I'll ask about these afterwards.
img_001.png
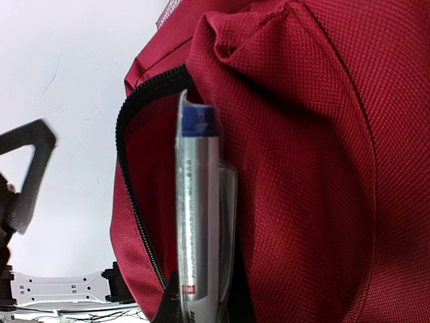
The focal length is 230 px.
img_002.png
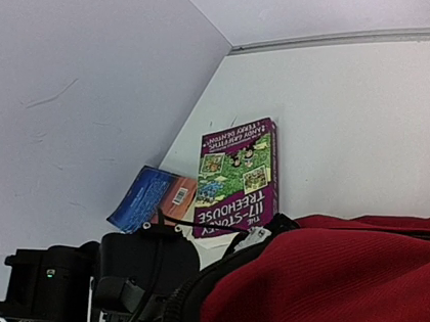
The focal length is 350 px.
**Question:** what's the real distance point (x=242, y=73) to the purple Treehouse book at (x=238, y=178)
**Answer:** 30.0 cm

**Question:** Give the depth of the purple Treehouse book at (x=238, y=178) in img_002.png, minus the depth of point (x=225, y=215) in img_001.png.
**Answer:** 48.1 cm

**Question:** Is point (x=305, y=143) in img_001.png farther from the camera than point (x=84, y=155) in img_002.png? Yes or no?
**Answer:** no

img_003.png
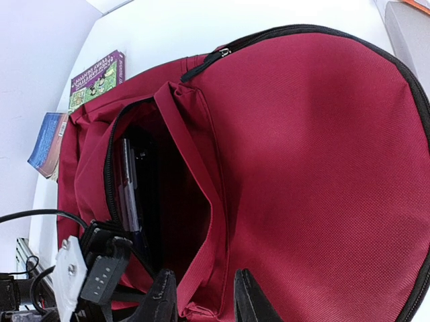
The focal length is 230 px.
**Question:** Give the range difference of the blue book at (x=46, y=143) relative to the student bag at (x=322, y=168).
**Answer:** 30.8 cm

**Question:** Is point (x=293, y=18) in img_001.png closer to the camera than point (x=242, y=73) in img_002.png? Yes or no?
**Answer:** yes

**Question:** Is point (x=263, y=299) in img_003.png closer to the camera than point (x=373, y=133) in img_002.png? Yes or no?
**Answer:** yes

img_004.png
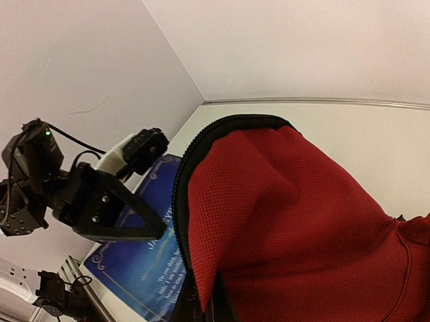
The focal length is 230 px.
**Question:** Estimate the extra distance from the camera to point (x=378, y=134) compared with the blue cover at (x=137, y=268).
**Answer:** 24.5 cm

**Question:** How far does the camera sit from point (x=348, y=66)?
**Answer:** 47.4 cm

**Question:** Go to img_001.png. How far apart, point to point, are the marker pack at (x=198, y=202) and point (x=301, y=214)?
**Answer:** 3.0 cm

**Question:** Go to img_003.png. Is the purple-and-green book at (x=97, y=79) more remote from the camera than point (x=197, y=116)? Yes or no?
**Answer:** yes

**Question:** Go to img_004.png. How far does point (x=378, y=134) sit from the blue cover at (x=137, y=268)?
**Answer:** 50.6 cm

